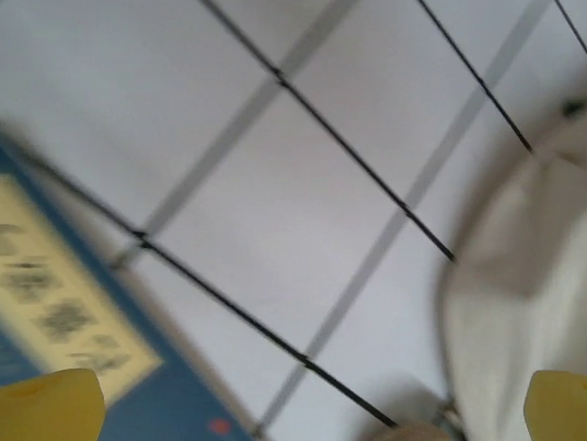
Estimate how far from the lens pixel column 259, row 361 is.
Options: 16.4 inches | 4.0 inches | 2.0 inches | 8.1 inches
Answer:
8.1 inches
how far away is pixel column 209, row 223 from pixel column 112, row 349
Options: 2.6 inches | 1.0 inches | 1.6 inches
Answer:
2.6 inches
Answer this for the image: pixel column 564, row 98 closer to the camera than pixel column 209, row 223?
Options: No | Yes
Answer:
No
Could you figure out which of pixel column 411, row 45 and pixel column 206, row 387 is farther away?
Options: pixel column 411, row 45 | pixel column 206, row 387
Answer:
pixel column 411, row 45
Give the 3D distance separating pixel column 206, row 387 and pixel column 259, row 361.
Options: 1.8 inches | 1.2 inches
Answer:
1.2 inches
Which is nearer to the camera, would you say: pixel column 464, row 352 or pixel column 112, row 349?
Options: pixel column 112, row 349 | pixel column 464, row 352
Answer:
pixel column 112, row 349
